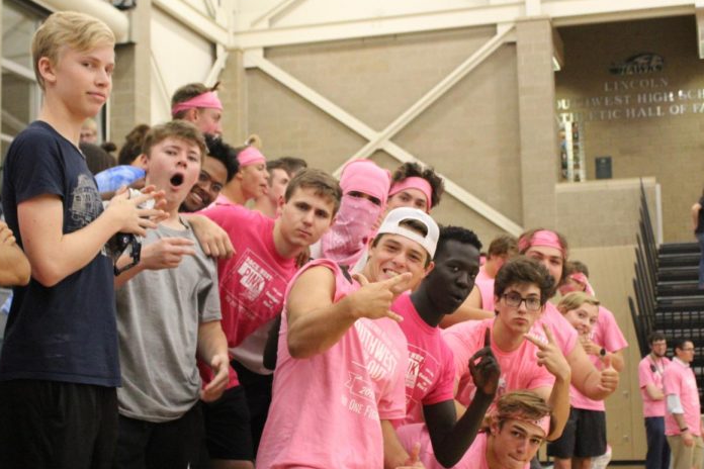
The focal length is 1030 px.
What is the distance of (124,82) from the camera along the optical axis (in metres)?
14.9

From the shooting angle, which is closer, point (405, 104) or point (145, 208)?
point (145, 208)

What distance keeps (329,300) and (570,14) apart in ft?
49.0

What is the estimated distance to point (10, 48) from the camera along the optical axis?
514 inches

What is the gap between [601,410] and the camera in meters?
7.19

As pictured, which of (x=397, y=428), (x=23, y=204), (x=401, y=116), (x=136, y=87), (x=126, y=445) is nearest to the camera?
(x=23, y=204)

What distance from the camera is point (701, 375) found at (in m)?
14.4

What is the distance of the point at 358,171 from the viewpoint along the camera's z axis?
4.21 m

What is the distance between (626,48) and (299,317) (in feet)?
60.8

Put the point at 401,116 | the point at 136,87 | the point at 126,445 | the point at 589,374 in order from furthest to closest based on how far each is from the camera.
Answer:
the point at 401,116 → the point at 136,87 → the point at 589,374 → the point at 126,445

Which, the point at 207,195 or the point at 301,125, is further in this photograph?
the point at 301,125

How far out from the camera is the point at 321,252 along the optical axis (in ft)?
14.4

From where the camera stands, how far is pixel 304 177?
12.2ft

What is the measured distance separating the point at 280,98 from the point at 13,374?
15617 mm

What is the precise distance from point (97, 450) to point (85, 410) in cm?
18

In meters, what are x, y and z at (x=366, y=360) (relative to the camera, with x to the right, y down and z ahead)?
(0.05, 0.41, 3.31)

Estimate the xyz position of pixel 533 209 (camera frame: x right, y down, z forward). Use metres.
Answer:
(2.93, -0.40, 16.55)

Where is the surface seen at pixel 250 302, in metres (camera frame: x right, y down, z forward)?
(-0.40, 0.27, 4.07)

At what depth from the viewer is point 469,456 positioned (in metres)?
4.25

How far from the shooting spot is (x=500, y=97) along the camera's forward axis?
1725cm

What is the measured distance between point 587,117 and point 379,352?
1778 cm

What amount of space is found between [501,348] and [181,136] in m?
1.87

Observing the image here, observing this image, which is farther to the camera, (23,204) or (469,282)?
(469,282)
